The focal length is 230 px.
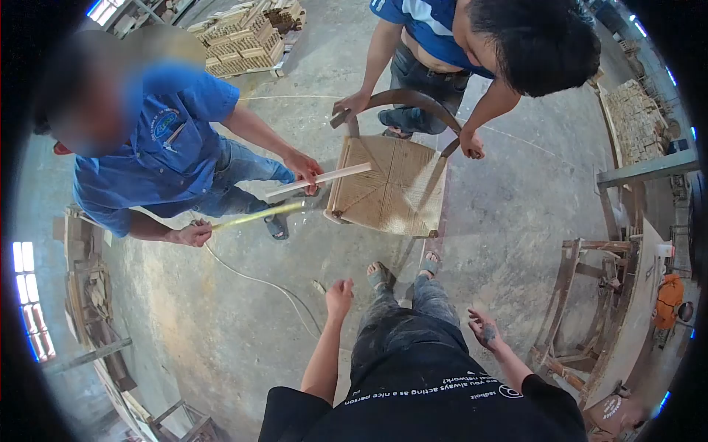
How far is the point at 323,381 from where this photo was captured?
1.379ft

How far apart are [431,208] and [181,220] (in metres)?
2.082

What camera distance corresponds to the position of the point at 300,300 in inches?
58.59

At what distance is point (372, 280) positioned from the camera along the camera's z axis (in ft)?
4.614

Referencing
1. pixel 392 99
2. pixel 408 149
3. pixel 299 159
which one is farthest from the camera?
pixel 408 149

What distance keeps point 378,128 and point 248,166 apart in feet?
3.088

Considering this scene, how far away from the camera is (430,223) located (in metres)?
0.954

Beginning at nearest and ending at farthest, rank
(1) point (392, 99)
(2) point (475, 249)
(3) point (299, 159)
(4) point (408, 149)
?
(3) point (299, 159) < (1) point (392, 99) < (4) point (408, 149) < (2) point (475, 249)

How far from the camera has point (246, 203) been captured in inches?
39.50

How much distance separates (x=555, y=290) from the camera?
138.6cm

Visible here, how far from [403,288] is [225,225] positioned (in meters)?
1.174

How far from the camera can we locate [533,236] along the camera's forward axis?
4.599 feet

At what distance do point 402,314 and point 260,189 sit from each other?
135.6 cm

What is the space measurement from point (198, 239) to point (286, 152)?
37.5 centimetres

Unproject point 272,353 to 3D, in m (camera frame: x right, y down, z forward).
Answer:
(-0.714, 0.987, 1.546)

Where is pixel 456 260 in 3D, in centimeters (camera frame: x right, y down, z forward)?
(65.5, 19.2, 143.9)

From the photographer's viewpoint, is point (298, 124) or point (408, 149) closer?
point (408, 149)

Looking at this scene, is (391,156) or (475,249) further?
(475,249)

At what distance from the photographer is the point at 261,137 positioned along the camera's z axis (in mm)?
577

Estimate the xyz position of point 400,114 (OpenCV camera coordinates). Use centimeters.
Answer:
(21.7, -64.6, 111.0)

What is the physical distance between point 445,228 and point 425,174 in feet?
1.875

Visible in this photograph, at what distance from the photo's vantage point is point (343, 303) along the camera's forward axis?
57.7 cm

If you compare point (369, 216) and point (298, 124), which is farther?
point (298, 124)
